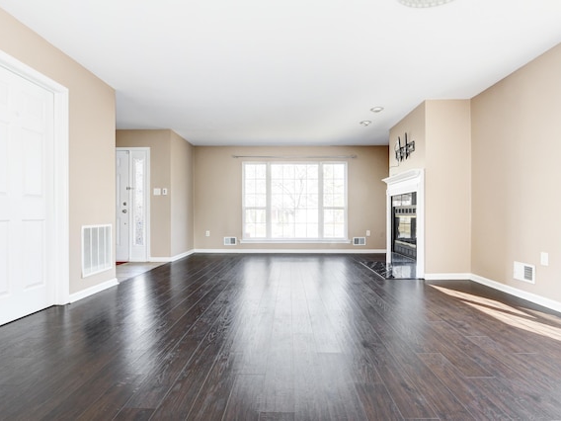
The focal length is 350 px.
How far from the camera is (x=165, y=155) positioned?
658 centimetres

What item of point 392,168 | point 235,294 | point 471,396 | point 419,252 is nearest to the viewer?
point 471,396

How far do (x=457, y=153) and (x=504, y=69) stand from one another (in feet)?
4.08

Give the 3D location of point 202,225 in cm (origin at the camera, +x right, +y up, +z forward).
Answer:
(-181, -36, 809)

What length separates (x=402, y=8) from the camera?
266cm

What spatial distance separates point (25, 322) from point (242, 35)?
3.04m

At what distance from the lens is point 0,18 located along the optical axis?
104 inches

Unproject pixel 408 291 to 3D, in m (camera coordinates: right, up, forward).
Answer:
(1.49, -0.94, 4.08)

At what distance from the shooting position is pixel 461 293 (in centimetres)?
398

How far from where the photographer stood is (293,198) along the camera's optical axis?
8132mm

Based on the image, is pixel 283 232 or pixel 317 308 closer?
pixel 317 308

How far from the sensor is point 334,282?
459cm

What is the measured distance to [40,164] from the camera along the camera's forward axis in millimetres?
3207

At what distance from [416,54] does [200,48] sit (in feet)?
6.87

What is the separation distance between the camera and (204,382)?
1.80 m

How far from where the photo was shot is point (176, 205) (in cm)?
686

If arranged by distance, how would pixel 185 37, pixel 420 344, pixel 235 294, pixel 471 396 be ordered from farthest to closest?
pixel 235 294
pixel 185 37
pixel 420 344
pixel 471 396

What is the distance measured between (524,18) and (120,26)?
3.28m

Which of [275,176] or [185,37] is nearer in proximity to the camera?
[185,37]

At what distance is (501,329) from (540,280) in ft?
3.89

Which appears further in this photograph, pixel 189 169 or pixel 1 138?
pixel 189 169

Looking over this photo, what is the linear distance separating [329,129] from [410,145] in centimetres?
165

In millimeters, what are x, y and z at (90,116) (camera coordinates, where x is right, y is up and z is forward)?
(-2119, 1050, 3837)
